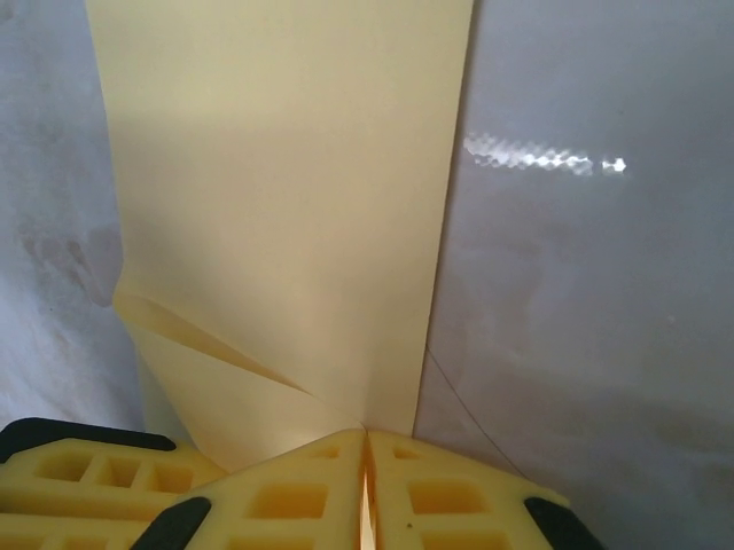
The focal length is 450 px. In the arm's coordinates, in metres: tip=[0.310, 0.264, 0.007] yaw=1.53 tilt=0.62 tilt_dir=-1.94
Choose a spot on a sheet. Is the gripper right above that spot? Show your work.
Sheet: at (287, 172)
Spot straight below the gripper: (370, 450)
Gap right in the image ≈ -0.016 m
Gap up in the image ≈ 0.055 m
Image right, in the arm's axes = (cos(yaw), sin(yaw)) = (cos(1.53), sin(1.53)) = (0.041, 0.999)
Image up, in the arm's axes = (-sin(yaw), cos(yaw)) = (-0.999, 0.041)
Move = gap right · image right + gap up · image up = -0.016 · (0.041, 0.999) + 0.055 · (-0.999, 0.041) = (-0.056, -0.014) m
Goal = tip + move = (0.310, 0.264) + (-0.056, -0.014) = (0.254, 0.250) m
Distance to move = √((-0.056)² + (-0.014)²) = 0.058 m
Lined up (within 0.02 m)? 0.058 ≥ 0.02, so no
